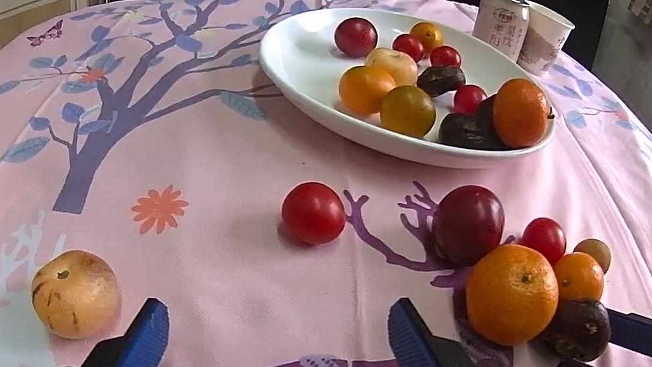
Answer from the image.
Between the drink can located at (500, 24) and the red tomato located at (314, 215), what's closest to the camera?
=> the red tomato
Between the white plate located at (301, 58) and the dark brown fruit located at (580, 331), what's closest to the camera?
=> the dark brown fruit
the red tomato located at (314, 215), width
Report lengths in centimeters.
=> about 2.9 cm
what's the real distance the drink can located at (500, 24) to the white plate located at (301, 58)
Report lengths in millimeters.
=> about 243 mm
